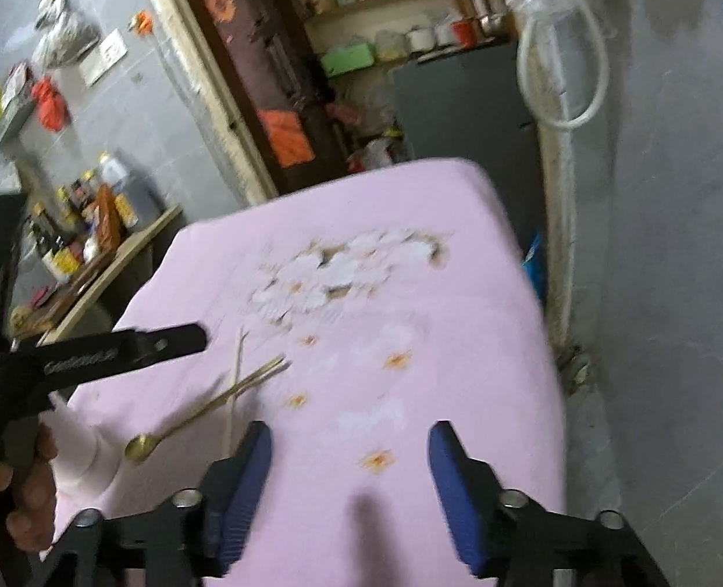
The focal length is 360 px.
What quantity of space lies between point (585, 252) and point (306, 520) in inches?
34.71

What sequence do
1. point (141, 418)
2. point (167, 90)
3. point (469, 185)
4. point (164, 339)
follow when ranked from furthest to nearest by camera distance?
point (167, 90)
point (469, 185)
point (141, 418)
point (164, 339)

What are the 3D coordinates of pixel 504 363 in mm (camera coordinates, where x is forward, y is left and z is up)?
(190, -82, -38)

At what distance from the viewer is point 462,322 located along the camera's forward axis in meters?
0.222

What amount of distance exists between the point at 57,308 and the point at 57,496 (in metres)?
0.521

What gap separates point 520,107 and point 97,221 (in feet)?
4.144

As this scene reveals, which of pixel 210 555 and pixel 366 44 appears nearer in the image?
pixel 210 555

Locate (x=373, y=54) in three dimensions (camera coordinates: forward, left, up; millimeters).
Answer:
(1543, -72, 1239)

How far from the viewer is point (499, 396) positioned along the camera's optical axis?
17.4 centimetres

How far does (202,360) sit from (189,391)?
1.38 inches

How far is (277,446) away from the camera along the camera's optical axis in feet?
0.617

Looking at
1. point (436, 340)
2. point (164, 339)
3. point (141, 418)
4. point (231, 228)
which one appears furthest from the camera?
point (231, 228)

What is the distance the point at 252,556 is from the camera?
134 millimetres

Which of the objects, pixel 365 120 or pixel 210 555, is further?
pixel 365 120

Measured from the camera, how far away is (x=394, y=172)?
1.518 ft

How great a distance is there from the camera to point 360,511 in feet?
0.472

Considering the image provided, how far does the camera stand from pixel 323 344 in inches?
9.69

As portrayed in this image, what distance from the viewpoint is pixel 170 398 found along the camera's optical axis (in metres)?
0.255

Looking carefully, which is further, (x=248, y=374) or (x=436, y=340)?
(x=248, y=374)

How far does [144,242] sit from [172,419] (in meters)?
0.689

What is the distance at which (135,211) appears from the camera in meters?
0.794

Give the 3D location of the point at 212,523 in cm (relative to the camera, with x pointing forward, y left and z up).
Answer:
(6.3, 3.3, -5.1)

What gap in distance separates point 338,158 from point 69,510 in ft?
5.232
